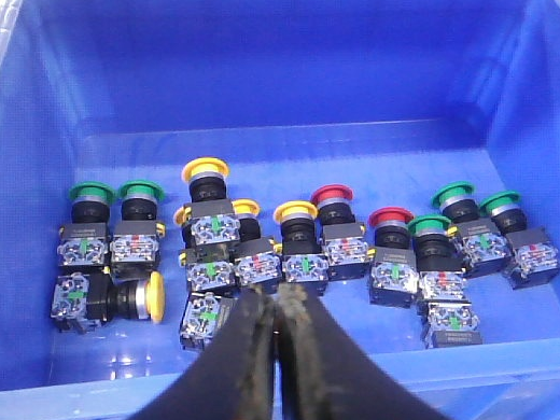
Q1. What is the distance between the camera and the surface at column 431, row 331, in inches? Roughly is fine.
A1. 15 inches, roughly.

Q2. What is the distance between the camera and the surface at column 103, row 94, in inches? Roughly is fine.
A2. 19 inches, roughly.

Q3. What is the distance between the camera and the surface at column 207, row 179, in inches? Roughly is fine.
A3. 16 inches, roughly.

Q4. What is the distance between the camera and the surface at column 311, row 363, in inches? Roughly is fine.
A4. 3 inches, roughly.

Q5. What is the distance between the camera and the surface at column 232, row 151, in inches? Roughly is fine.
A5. 20 inches, roughly.

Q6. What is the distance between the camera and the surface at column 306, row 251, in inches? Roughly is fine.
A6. 17 inches, roughly.

